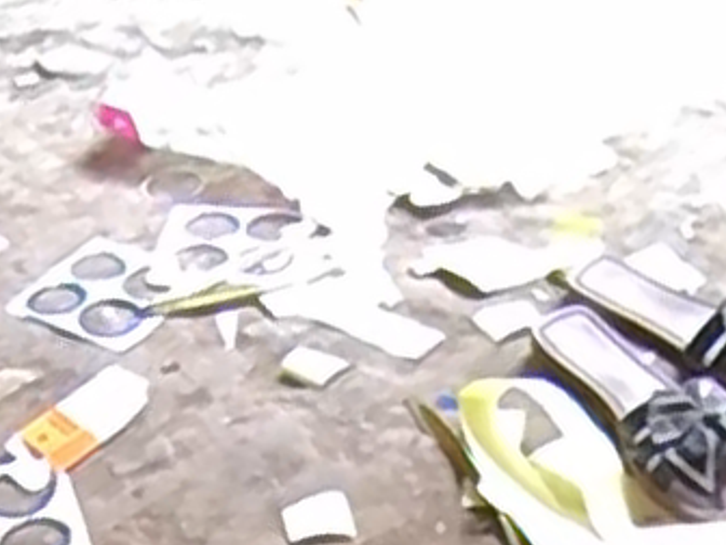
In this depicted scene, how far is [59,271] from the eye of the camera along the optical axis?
136.4 centimetres

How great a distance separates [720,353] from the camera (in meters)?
1.16

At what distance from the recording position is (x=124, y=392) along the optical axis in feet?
3.96

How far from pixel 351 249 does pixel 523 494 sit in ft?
1.22

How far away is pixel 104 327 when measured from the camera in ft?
4.25

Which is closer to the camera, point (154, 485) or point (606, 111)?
point (154, 485)

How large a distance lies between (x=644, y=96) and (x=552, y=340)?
42.8 centimetres

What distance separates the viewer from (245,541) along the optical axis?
1.07 meters

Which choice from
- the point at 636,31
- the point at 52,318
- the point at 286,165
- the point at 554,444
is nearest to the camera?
the point at 554,444

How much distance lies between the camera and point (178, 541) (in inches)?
42.57

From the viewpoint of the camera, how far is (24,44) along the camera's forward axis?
1754 millimetres

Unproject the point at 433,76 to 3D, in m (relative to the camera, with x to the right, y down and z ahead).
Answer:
(0.075, -0.209, 1.578)

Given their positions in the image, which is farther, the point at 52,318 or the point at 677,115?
the point at 677,115

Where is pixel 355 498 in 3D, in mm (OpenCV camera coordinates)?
(-6, 168, 1082)

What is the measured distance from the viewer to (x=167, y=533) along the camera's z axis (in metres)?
1.09

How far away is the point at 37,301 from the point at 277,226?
0.24m

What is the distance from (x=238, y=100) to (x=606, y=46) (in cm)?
40.8

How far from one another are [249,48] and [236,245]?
0.38 m

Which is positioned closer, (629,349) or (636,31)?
(629,349)

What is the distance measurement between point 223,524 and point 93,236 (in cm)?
41.7

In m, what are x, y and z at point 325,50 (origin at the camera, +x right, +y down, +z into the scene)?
(-0.043, -0.250, 1.672)

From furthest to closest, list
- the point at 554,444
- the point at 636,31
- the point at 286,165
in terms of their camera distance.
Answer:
the point at 636,31
the point at 286,165
the point at 554,444

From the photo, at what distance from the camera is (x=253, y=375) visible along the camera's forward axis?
1.22 metres
